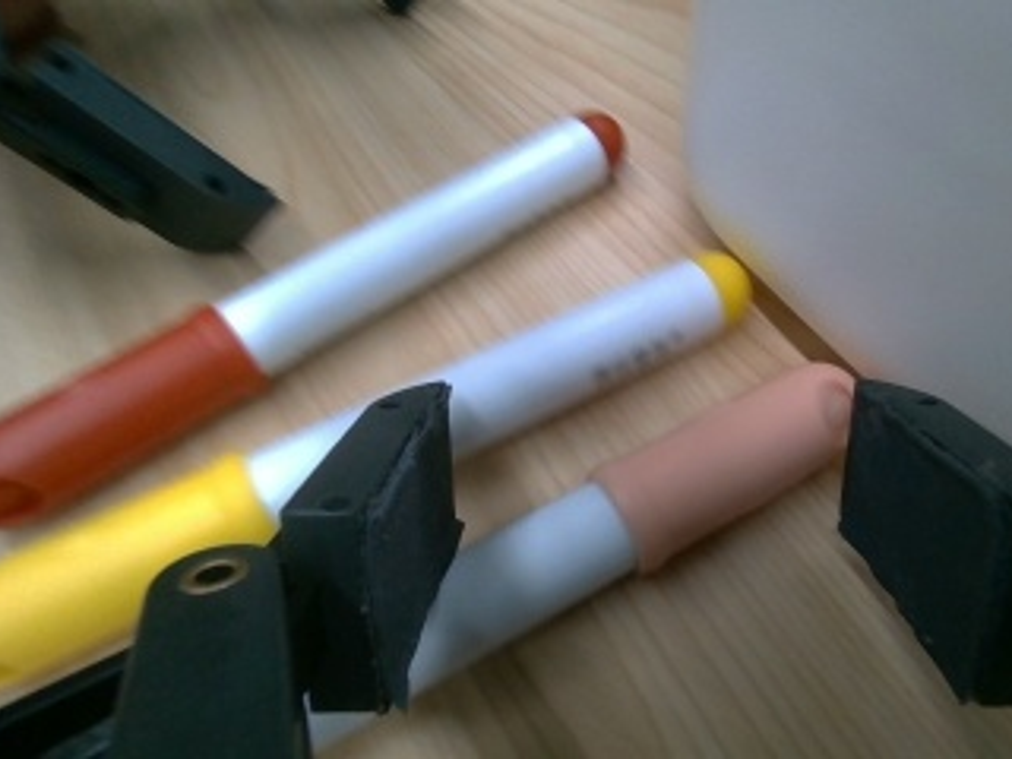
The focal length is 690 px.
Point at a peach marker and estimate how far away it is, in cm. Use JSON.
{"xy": [719, 466], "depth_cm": 10.6}
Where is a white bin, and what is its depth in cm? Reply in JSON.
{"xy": [997, 191], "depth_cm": 7.7}
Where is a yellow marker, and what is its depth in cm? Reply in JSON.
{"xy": [586, 371], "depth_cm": 11.3}
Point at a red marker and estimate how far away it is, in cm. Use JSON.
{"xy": [396, 254], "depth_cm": 12.6}
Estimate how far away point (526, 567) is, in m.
0.095
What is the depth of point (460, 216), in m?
0.132
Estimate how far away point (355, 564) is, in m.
0.062
